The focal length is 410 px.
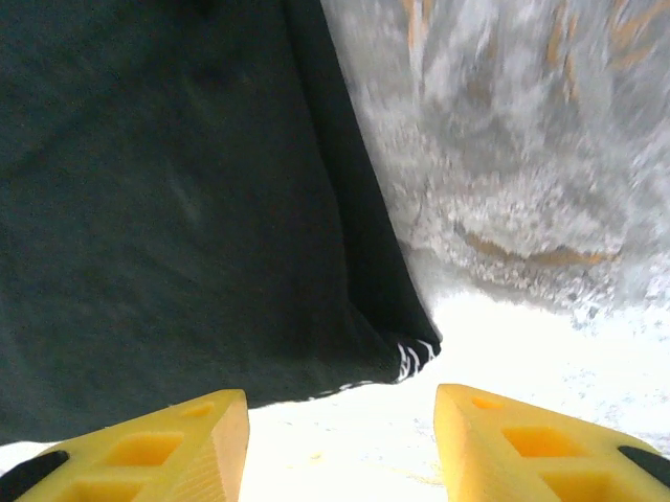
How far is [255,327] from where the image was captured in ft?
0.411

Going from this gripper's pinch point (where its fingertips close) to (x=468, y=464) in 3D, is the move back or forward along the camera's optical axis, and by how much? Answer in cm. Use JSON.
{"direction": "back", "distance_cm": 2.1}

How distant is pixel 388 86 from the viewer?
10.5 centimetres

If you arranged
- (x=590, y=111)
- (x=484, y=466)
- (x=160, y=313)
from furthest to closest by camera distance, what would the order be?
(x=160, y=313) → (x=590, y=111) → (x=484, y=466)

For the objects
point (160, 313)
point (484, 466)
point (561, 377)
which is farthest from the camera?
point (160, 313)

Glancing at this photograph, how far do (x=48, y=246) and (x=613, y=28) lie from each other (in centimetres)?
17.6

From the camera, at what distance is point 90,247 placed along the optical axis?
13.9 cm

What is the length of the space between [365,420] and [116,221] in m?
0.109

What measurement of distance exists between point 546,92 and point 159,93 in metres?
0.102

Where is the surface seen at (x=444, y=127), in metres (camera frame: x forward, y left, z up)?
(0.104, -0.027, 0.032)

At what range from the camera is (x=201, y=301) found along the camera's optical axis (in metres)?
0.130

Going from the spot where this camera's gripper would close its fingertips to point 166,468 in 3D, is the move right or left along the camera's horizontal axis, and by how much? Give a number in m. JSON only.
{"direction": "left", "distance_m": 0.026}

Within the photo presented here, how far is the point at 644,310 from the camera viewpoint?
102 mm

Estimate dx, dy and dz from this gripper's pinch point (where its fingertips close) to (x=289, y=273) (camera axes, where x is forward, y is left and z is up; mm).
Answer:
(26, 15, 29)

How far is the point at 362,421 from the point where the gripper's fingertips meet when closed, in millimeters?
58

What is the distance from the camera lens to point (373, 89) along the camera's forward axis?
10.6 cm

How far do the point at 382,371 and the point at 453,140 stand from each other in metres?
0.065

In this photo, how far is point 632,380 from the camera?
109mm

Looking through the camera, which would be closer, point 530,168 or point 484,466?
point 484,466

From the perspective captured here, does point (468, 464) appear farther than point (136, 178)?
No

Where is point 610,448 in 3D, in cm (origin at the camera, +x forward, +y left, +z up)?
(6.2, -4.2, -3.0)

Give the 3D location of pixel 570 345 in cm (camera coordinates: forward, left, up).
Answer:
(11.1, -6.4, -2.6)

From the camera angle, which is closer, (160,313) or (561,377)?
(561,377)

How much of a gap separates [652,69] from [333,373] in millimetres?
107

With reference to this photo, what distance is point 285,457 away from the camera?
16.5cm

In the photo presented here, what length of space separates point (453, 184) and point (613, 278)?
4.6 centimetres

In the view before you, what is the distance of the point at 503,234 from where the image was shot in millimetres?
108
